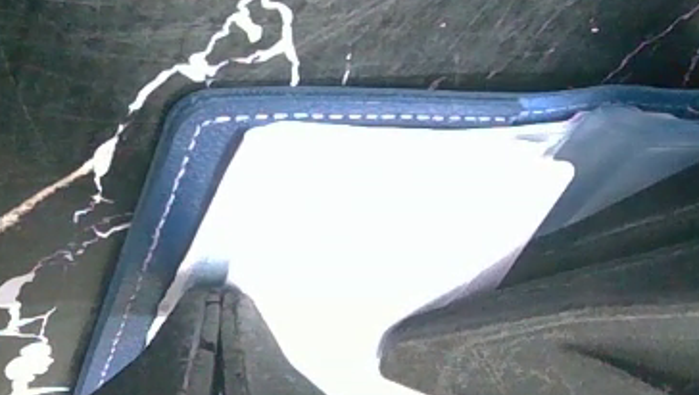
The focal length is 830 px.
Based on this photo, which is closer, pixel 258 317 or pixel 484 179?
pixel 258 317

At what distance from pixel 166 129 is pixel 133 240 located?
0.03m

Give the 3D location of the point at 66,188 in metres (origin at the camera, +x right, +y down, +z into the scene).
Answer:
(-0.040, -0.001, 0.113)

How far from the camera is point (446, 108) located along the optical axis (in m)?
0.13

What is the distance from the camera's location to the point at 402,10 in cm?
11.4

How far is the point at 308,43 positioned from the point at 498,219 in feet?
0.20

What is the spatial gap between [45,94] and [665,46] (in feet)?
0.35

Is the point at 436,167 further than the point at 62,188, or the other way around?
the point at 436,167

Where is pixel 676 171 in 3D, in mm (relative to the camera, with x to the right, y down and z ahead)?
(60, -5, 165)

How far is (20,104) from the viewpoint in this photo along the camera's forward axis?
0.10 m

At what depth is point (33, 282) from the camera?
0.13 m

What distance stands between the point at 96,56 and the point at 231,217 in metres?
0.04

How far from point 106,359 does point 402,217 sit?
0.06 m

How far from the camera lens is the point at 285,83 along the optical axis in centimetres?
11.6

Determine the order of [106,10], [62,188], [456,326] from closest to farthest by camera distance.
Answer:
1. [106,10]
2. [62,188]
3. [456,326]

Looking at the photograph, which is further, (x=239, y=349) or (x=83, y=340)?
(x=83, y=340)

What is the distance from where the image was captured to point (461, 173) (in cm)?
14.4

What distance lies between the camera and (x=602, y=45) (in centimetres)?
14.3

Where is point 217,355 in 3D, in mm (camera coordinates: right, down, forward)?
(-19, 23, 117)

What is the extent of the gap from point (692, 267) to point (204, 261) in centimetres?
7.9

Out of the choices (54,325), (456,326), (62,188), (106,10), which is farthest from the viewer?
(456,326)

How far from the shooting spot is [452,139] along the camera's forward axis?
0.14m

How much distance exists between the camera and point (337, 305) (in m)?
0.16
